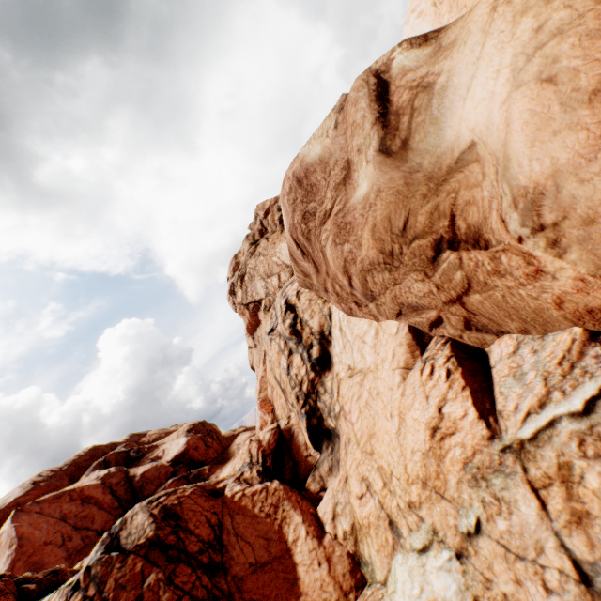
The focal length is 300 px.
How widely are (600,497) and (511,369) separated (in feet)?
8.28

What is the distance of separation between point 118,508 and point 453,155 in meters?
54.4

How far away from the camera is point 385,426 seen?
29.6 feet

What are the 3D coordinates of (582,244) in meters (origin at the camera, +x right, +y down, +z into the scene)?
(4.73, -0.94, 5.04)

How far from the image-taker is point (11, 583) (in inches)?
452

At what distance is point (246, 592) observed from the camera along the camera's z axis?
8.65m

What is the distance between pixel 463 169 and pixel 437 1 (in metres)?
12.7

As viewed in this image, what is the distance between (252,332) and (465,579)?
3324cm

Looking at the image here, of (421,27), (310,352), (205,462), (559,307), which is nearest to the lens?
(559,307)

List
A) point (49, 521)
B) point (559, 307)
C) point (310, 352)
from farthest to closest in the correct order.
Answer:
point (49, 521) > point (310, 352) > point (559, 307)

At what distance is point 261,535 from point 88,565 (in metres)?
5.31

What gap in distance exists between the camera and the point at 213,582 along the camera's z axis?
29.2ft

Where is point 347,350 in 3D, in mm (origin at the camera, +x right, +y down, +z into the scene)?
(2021, 2141, 12805)

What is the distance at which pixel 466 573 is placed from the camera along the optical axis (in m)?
5.91

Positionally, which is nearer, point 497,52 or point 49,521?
point 497,52

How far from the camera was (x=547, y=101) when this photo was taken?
4.74 meters

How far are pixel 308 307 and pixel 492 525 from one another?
11266 mm

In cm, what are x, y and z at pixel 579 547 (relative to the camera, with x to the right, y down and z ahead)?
(444, 392, 478)

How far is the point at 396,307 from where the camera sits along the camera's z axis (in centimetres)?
954

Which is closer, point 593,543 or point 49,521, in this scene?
point 593,543

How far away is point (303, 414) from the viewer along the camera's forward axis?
44.9ft

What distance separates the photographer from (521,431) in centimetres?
580

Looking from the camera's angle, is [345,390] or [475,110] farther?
[345,390]
